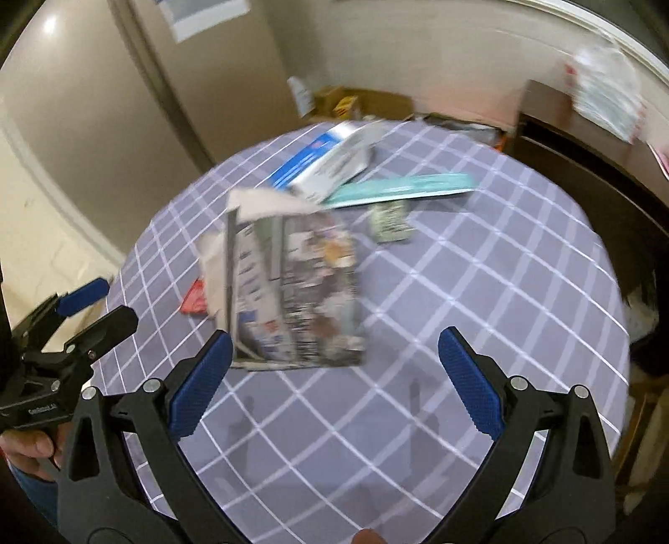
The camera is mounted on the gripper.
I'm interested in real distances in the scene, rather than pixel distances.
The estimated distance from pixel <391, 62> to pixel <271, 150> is 96 cm.
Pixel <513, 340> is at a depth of 13 cm.
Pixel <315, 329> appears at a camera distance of 15 cm.
